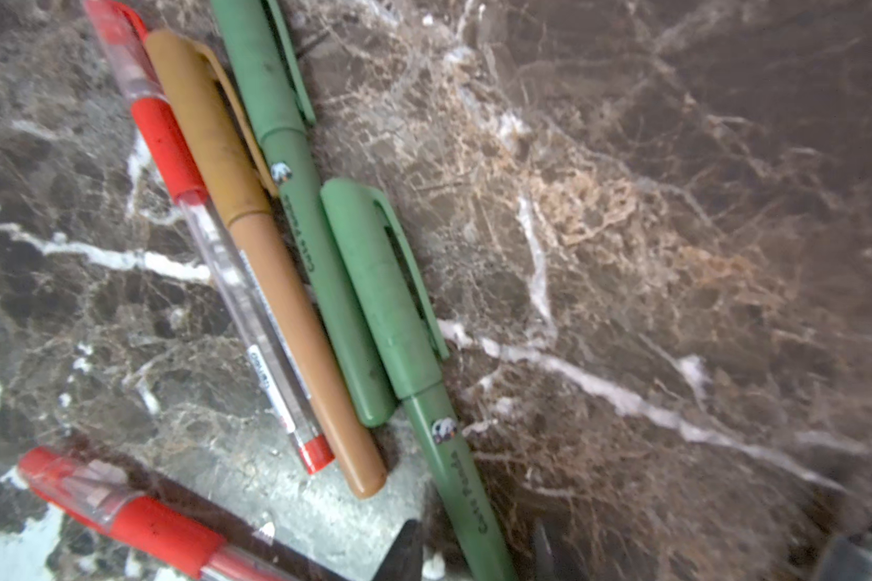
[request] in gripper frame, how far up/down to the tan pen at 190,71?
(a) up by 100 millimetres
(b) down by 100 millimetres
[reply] (a) up by 100 millimetres
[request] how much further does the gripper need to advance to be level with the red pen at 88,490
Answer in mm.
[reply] 9 millimetres.
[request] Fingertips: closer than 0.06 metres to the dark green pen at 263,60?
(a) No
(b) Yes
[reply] (a) No
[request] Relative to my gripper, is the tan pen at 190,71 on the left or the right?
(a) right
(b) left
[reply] (b) left
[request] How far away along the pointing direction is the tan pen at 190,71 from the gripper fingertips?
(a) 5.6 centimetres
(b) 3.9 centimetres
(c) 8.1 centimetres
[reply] (a) 5.6 centimetres
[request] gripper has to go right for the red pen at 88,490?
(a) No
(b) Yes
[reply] (a) No
